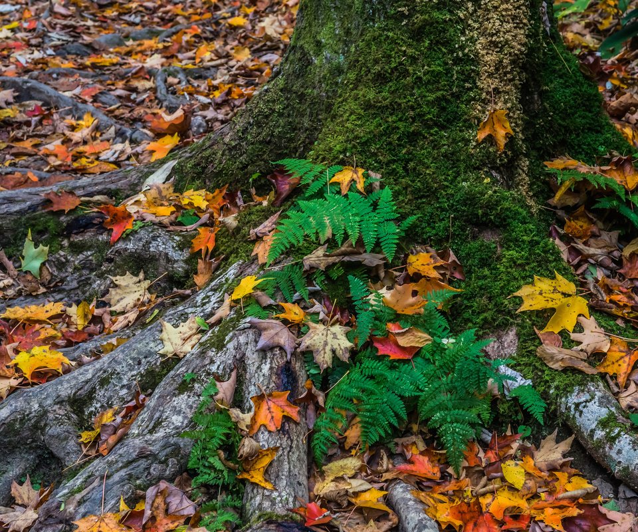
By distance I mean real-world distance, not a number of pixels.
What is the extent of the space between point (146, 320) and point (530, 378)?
233cm

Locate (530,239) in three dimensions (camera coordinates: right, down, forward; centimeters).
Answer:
(113, -14, 290)

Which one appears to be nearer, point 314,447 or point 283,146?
point 314,447

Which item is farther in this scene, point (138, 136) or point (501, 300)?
point (138, 136)

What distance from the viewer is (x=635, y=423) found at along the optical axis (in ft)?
7.63

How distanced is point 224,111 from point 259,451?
4584 millimetres

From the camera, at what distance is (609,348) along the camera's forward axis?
258 cm

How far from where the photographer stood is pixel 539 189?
333cm

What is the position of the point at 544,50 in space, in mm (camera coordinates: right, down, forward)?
(1430, -1363, 3428)

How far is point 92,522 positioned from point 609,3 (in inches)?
292

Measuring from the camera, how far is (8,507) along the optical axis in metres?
2.85

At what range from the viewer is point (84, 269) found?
4164 mm

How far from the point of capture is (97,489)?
2400 mm

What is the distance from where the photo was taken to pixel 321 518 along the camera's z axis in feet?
7.15

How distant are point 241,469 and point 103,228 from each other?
101 inches

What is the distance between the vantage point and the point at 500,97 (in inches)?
124

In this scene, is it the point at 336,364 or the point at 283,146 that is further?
the point at 283,146

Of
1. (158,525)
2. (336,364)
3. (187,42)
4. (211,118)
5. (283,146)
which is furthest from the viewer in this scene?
(187,42)

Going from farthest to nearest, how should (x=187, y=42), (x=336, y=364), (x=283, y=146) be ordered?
1. (x=187, y=42)
2. (x=283, y=146)
3. (x=336, y=364)

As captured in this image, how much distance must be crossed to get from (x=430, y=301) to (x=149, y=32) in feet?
27.6

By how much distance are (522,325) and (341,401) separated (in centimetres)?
98

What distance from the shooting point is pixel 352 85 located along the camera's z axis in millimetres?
3299

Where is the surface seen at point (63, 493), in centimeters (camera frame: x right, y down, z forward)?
(-117, 104, 248)
